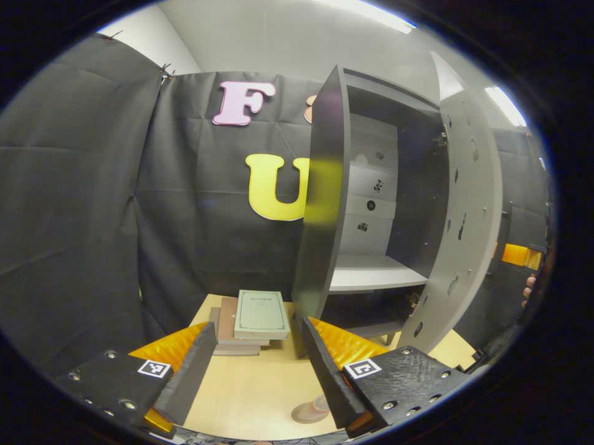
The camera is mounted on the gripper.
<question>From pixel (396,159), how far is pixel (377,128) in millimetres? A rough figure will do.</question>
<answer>168 mm</answer>
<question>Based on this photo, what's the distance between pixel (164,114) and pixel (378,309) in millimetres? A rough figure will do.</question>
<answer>1437 mm</answer>
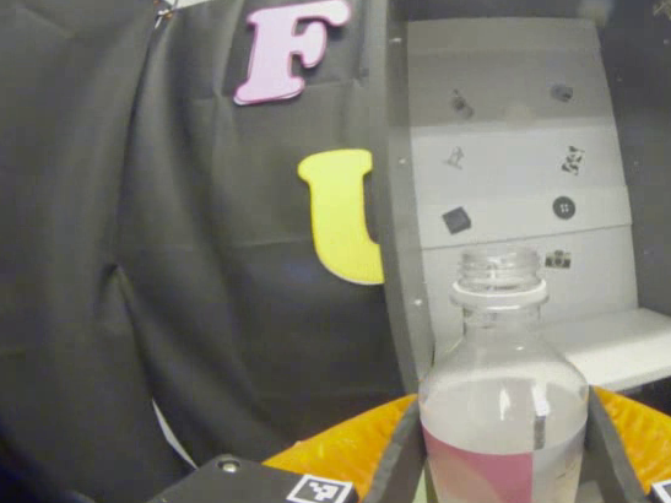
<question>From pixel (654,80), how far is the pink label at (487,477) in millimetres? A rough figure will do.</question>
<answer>582 mm</answer>
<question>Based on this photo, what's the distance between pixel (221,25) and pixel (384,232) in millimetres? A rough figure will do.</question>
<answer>1073 mm</answer>
